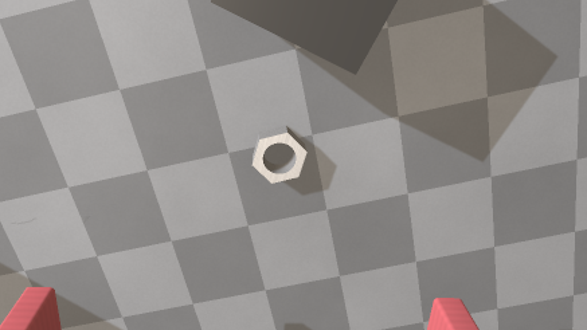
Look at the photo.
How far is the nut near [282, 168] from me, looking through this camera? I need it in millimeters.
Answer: 162
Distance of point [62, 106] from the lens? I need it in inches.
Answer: 6.0
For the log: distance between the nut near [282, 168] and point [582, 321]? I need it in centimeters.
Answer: 14.0
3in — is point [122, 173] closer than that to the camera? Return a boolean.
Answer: False
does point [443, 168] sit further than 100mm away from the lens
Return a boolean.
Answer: True
